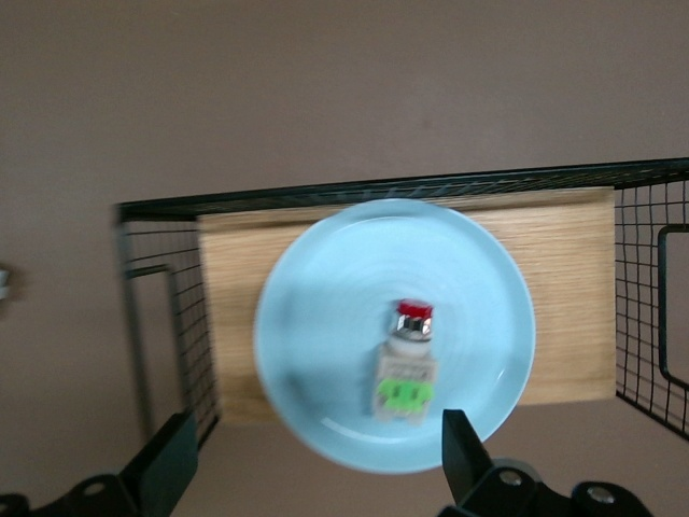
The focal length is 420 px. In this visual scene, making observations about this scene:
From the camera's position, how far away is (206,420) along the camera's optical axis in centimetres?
29.9

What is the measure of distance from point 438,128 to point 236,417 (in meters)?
0.336

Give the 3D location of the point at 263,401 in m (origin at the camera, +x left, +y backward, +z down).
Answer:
(0.059, -0.288, 0.095)

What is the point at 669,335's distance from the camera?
456 mm

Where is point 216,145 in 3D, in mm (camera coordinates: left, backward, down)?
(138, -439, -124)

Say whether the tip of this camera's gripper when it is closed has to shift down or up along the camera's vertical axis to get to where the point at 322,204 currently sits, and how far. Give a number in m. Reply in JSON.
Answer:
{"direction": "up", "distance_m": 0.099}

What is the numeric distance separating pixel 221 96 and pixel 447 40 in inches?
9.50

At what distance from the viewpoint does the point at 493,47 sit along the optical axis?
1.404 ft

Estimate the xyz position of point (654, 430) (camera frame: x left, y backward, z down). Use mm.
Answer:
(-346, -467, 188)

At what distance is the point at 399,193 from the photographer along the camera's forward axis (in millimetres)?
259

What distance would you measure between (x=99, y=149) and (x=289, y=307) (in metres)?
0.316

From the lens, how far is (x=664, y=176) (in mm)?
229

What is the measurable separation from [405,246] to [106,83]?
375mm

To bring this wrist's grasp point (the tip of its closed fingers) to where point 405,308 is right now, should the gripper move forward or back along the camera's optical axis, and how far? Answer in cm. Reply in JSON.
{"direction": "forward", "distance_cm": 10.8}

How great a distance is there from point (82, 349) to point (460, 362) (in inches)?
16.31

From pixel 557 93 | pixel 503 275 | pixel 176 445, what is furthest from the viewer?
pixel 557 93

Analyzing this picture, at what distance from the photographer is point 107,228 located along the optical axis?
448 mm

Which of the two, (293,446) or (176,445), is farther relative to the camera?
(293,446)

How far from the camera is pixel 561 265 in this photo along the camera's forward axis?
281 mm

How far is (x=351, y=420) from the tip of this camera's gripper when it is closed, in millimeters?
133

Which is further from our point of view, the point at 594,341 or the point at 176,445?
the point at 594,341

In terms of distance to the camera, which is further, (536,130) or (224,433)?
(224,433)

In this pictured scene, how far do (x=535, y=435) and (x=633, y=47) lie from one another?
42.7cm

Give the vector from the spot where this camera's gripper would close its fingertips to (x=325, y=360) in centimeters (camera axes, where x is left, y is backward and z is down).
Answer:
(0.5, -12.1, 0.4)

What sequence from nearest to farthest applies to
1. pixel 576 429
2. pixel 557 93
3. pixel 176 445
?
pixel 176 445, pixel 557 93, pixel 576 429

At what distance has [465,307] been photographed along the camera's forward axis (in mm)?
281

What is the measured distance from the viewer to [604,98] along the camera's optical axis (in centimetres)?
43.2
